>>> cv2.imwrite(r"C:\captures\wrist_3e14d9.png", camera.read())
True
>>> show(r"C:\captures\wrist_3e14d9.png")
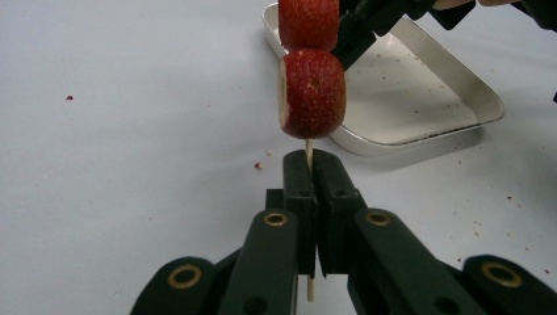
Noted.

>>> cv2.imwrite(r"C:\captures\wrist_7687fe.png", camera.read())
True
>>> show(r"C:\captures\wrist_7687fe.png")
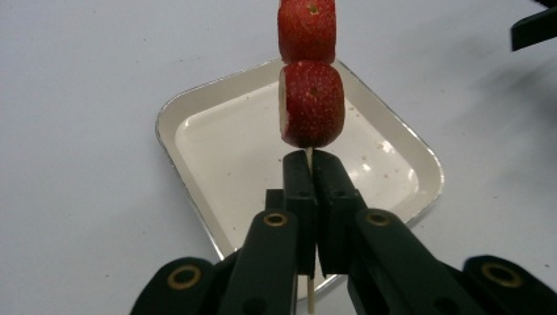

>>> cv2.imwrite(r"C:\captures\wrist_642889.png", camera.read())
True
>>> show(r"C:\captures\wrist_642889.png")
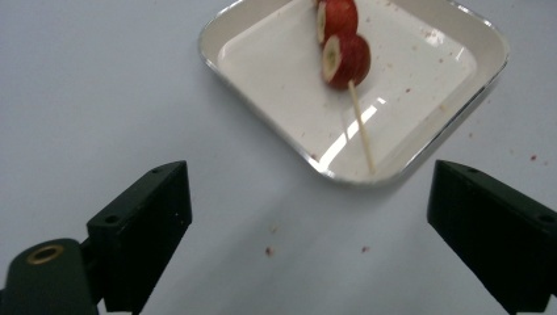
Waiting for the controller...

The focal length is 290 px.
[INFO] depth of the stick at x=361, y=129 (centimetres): 16.5
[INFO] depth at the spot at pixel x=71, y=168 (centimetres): 16.1
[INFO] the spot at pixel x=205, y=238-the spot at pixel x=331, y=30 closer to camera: spot at pixel x=205, y=238
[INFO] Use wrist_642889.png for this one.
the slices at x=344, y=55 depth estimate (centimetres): 16.1
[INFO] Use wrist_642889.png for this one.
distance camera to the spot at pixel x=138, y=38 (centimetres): 20.4
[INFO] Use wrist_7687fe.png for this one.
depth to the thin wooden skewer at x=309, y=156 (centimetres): 9.8
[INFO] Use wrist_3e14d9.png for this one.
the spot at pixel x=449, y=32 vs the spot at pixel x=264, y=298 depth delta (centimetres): 27.3
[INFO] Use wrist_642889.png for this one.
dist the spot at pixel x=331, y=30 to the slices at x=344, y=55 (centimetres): 2.9
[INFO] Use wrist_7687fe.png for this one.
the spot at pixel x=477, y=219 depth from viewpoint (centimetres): 18.9
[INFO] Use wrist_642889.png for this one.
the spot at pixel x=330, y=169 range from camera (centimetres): 15.5
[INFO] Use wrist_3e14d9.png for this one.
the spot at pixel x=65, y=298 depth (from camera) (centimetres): 9.4
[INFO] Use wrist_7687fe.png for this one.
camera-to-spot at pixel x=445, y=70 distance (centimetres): 26.8
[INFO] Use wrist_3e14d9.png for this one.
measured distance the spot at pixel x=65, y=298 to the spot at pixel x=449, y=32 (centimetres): 39.6
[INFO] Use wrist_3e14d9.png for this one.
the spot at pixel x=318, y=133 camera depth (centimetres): 8.5
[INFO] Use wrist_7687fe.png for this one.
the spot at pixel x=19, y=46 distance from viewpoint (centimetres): 22.8
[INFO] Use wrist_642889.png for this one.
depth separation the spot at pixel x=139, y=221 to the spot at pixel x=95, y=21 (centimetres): 14.5
